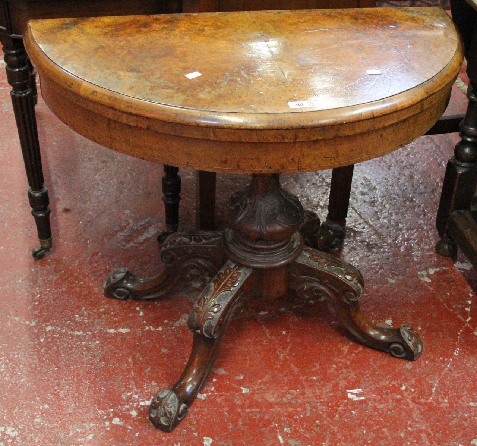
Q1. From the camera, how far is the carved scroll foot located at [203, 342]? Use metres. Digits only.
A1. 2.16

Q2. Determine the physical width of the carved scroll foot located at [203, 342]. Use metres. Digits only.
A2. 0.08

